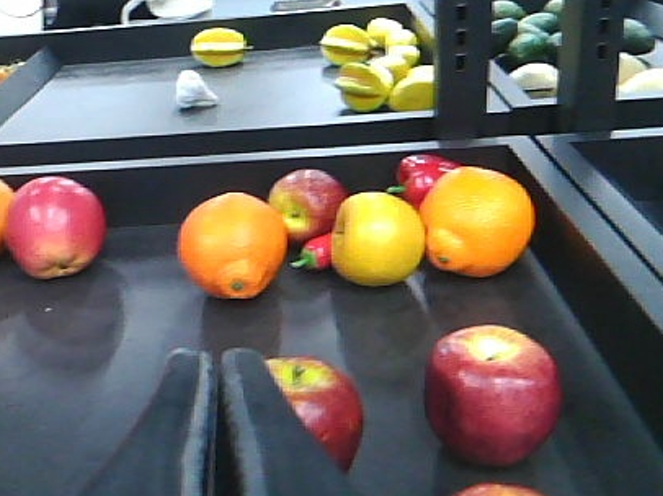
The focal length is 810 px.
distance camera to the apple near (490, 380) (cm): 46.8
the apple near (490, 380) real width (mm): 77
